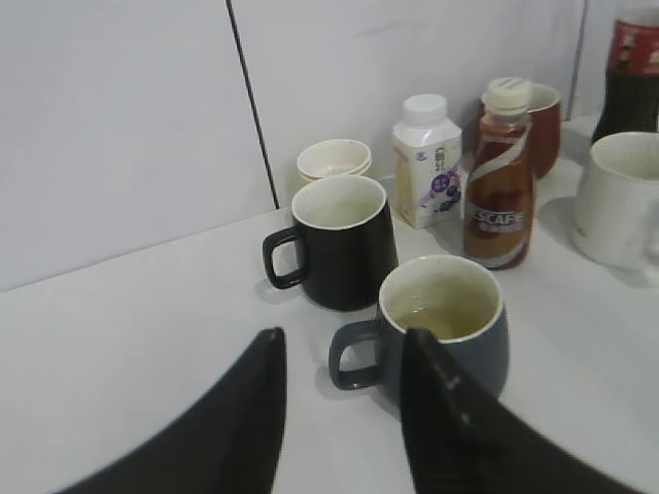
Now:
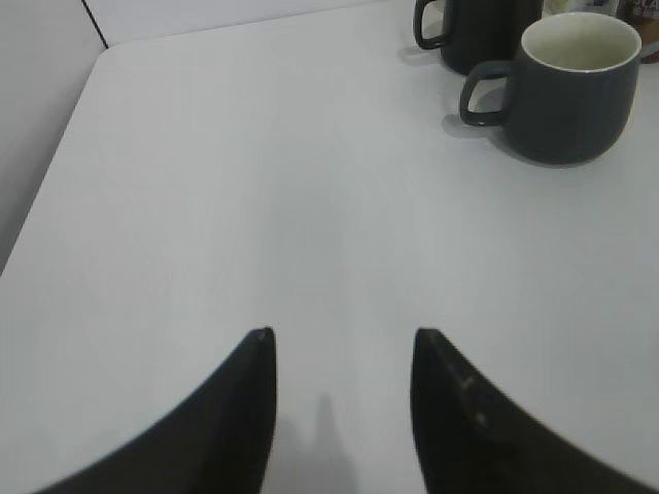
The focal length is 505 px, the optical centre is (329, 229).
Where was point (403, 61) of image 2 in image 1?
[261, 297]
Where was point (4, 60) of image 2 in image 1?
out of view
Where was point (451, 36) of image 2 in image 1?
[307, 273]
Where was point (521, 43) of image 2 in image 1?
[381, 306]
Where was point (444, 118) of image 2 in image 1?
[316, 373]
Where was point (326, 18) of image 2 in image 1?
[173, 251]
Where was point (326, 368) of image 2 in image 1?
out of view
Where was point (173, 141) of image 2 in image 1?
out of view
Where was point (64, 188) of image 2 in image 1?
out of view
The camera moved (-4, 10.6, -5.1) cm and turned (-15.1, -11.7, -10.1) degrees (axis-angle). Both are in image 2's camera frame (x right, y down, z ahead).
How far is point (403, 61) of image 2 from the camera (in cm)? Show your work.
Same point in image 1: (261, 297)
Lens distortion: small
Without the rotation = (261, 297) rotated by (15.1, 11.7, 10.1) degrees = (366, 160)
Disparity in y = 160 − 61 = 99 px
Pixels from centre = 160 − 229 = -69 px
Depth = (focal length × move down − pixels from centre × move ahead) ÷ disparity = (505 × 10.6 − (-69) × (-5.1)) ÷ 99 = (5353 − 351.9) ÷ 99 = 5001.1 ÷ 99 = 50.5 cm
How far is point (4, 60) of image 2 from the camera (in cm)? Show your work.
Same point in image 1: out of view, so can't triangulate
Estimated depth ≈ 45.5 cm
